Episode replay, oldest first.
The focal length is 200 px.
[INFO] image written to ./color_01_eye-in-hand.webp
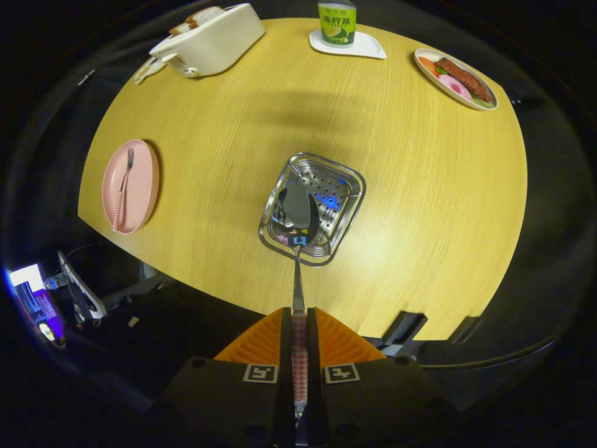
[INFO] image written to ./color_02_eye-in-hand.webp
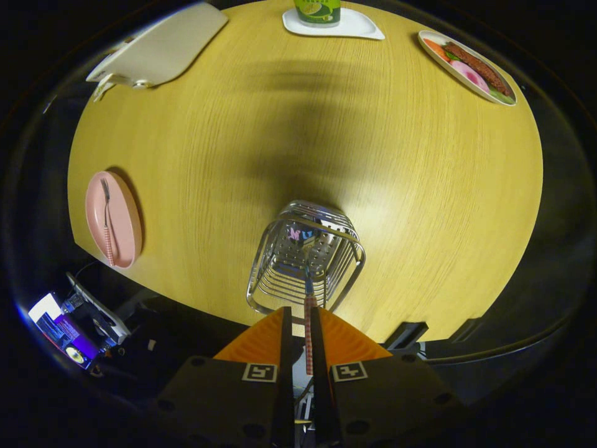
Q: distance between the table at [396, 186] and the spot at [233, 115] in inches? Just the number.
8.4

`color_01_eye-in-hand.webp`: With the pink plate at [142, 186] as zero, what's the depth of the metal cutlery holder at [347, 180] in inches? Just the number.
-2.0

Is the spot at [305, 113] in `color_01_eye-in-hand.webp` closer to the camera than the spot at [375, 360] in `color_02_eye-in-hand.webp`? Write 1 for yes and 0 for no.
0

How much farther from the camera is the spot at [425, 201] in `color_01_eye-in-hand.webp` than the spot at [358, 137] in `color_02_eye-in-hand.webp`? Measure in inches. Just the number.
1.9

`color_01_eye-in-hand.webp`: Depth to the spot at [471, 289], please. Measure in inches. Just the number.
9.4

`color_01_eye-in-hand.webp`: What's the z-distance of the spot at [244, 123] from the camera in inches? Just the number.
10.6

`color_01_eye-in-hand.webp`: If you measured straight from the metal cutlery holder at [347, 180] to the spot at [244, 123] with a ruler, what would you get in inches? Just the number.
7.3

